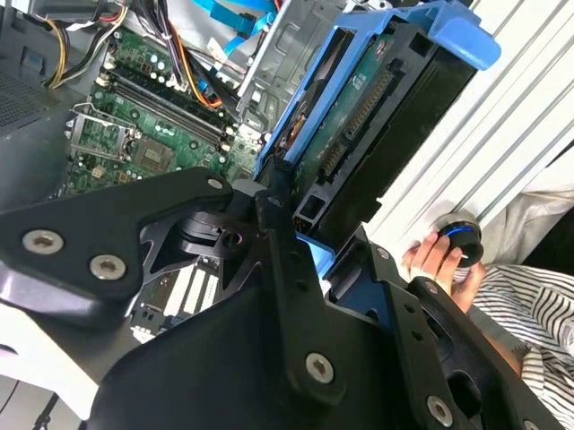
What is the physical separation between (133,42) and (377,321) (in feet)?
1.315

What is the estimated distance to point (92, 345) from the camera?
6.5cm

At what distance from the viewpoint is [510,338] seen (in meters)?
0.776

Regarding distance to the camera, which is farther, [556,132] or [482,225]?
[482,225]

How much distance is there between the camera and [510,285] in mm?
776

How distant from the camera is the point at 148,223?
8.6cm

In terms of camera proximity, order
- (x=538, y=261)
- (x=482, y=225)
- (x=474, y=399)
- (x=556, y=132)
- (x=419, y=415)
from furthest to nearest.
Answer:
1. (x=538, y=261)
2. (x=482, y=225)
3. (x=556, y=132)
4. (x=474, y=399)
5. (x=419, y=415)

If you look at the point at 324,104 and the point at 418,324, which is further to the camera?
the point at 324,104

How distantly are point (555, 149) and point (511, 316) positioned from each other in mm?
485

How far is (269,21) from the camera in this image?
0.308 m

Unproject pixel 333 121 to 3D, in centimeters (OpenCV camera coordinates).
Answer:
(1.8, -3.5, 13.6)

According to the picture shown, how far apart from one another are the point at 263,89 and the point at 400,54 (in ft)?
1.054

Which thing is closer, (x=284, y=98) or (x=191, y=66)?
(x=191, y=66)

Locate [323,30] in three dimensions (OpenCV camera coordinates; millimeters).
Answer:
(41, -197, 381)

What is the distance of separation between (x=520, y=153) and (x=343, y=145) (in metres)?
0.439

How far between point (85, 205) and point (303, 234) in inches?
2.88

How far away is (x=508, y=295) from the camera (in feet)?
2.587

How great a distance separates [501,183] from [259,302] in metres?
0.495

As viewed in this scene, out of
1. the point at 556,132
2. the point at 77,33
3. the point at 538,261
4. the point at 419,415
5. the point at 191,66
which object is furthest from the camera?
the point at 538,261

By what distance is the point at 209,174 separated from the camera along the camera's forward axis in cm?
11.8

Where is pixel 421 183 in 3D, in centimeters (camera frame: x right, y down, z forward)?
(18.4, -3.9, 47.8)

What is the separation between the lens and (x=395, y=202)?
49.4 cm

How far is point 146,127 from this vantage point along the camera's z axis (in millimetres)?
423
